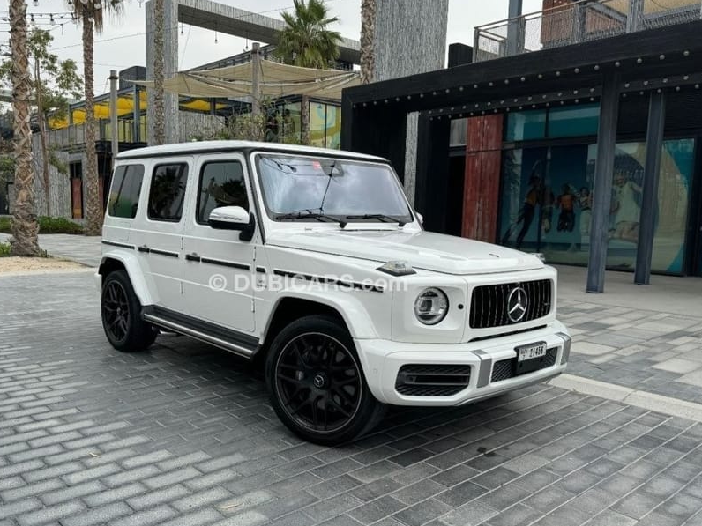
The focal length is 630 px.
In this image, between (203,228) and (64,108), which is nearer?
(203,228)

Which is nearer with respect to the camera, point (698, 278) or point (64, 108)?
point (698, 278)

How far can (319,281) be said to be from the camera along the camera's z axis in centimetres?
400

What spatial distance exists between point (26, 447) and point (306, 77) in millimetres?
15356

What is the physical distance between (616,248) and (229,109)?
63.6 ft

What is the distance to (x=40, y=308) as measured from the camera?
8715mm

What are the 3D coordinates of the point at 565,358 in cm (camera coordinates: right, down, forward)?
(144, 64, 433)

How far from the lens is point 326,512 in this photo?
3138 mm

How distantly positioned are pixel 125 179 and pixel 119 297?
46.7 inches

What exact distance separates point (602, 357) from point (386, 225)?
3085 mm

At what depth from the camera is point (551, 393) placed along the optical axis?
536 centimetres

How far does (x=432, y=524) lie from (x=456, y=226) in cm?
1606

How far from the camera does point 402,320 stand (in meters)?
3.63

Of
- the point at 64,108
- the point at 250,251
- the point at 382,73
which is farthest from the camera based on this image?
the point at 64,108

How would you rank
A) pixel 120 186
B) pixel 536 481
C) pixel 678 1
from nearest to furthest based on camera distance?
pixel 536 481
pixel 120 186
pixel 678 1

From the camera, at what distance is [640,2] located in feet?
43.0

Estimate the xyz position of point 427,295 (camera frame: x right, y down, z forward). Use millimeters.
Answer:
(441, 191, 3705)

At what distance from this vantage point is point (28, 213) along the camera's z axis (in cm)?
1449

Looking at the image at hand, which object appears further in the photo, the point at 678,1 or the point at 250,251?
the point at 678,1

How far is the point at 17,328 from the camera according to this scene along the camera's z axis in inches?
290

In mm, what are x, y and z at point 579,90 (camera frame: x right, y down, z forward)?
(4167, -3153, 11963)

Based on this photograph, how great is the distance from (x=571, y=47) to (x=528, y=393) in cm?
681

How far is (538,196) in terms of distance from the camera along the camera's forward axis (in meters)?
16.5
